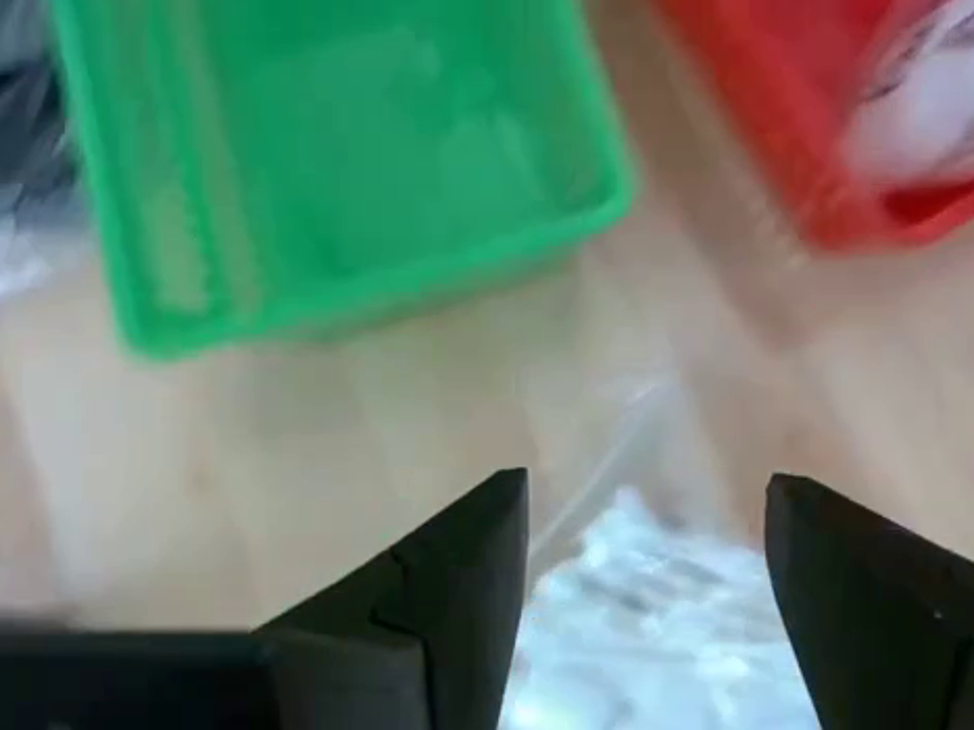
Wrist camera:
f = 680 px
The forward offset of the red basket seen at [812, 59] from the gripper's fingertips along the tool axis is 0.13 meters.
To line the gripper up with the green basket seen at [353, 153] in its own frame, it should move 0.08 meters left and 0.05 meters up.
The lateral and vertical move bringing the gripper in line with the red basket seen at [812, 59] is 0.06 meters right and 0.07 meters up.
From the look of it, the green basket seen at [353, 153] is 0.21 meters from the camera.
